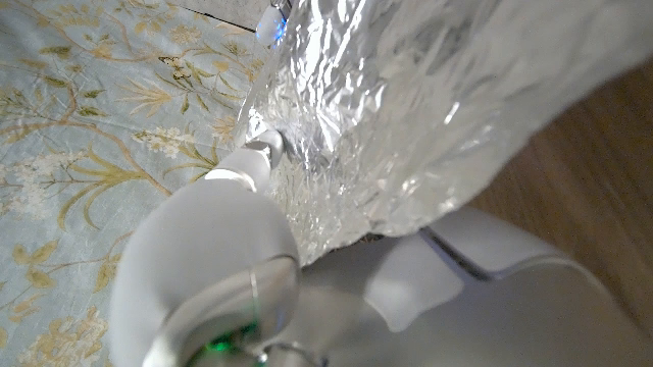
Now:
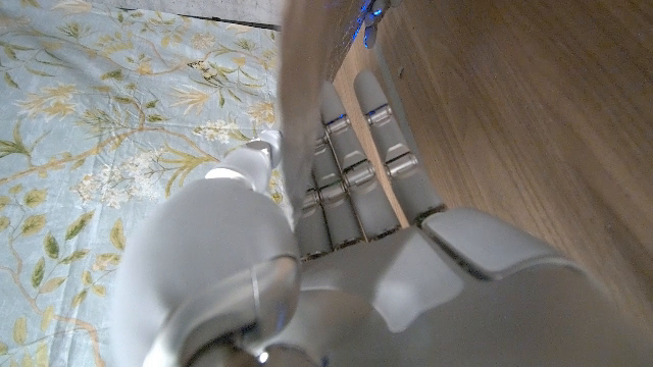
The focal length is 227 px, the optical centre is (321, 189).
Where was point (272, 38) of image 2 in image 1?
[268, 47]
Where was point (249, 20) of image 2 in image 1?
[248, 26]
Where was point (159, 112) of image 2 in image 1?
[98, 105]
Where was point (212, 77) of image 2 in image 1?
[183, 78]
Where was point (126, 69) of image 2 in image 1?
[78, 47]
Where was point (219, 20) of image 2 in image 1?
[212, 17]
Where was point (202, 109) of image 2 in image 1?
[156, 111]
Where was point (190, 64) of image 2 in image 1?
[161, 58]
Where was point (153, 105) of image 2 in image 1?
[94, 95]
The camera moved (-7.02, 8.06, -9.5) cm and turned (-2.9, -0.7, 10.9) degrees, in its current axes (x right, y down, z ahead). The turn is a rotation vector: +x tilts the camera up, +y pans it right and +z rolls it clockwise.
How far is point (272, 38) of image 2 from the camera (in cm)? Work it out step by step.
Same point in image 1: (268, 47)
Lens distortion: small, but non-square pixels can throw off triangulation
Depth ≈ 82.0 cm
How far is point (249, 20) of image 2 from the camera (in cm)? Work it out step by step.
Same point in image 1: (248, 26)
Lens distortion: small, but non-square pixels can throw off triangulation
Depth ≈ 84.9 cm
